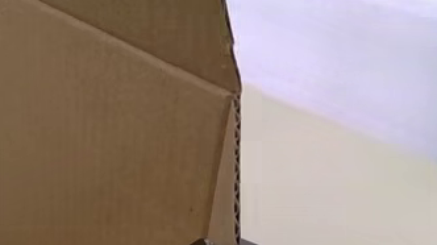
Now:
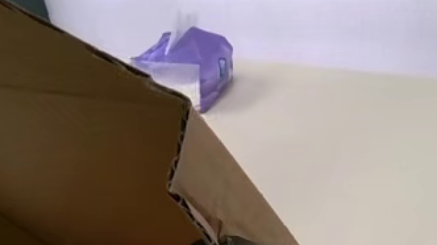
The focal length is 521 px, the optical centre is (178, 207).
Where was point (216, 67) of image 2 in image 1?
hidden
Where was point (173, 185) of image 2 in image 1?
moved
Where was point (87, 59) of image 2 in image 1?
on the gripper
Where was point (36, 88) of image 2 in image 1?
on the gripper
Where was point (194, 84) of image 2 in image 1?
hidden
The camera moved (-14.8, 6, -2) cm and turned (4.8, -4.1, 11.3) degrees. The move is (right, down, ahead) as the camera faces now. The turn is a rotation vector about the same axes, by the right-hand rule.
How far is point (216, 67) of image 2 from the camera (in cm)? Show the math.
Same point in image 1: hidden, so can't triangulate
Depth by eye ~ 60.4 cm
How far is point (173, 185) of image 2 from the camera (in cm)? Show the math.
Same point in image 1: it moved, so can't triangulate
Depth by eye ~ 8.1 cm
